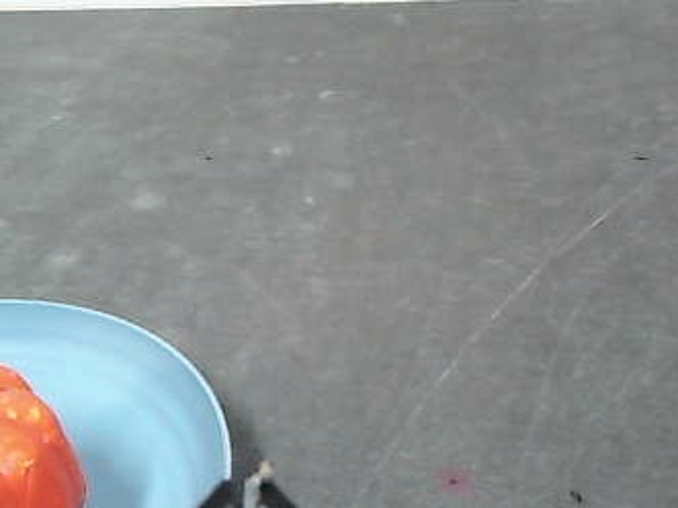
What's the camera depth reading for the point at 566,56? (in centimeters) 61.4cm
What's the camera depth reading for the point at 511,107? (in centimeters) 54.5cm
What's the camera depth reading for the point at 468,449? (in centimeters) 30.6cm
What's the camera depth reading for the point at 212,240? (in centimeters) 42.6cm
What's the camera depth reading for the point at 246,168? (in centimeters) 48.9cm
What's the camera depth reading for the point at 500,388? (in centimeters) 33.2cm
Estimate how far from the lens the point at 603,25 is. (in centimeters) 65.8cm
